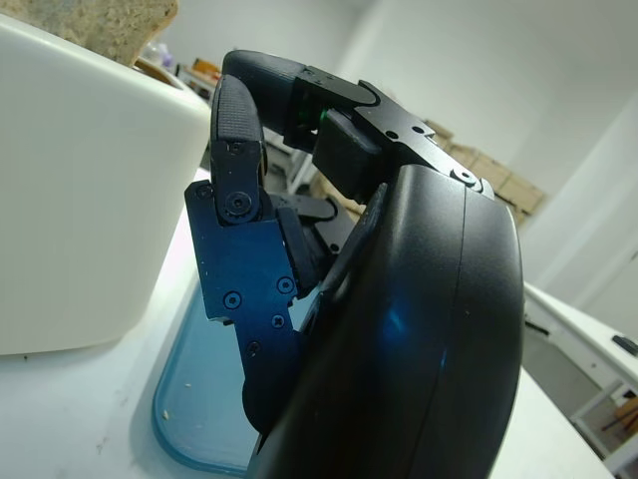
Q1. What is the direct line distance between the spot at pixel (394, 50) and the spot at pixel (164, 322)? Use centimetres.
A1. ~316 centimeters

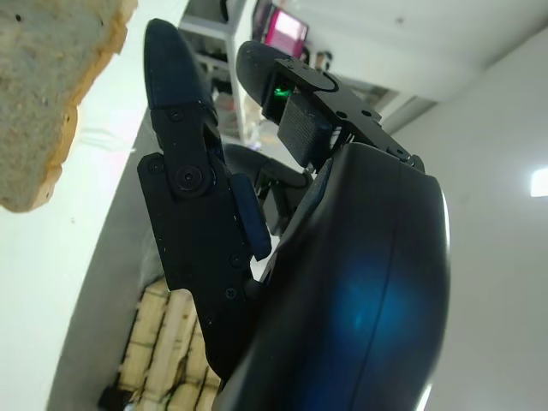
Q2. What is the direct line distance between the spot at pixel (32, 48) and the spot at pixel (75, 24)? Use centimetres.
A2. ~2 centimeters

